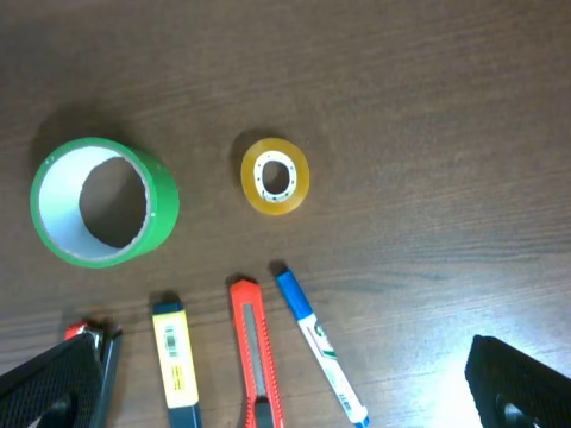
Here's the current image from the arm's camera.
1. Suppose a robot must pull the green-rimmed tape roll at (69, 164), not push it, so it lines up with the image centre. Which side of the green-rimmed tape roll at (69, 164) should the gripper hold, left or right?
Right.
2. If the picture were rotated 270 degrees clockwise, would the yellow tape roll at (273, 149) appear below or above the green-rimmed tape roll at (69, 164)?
Above.
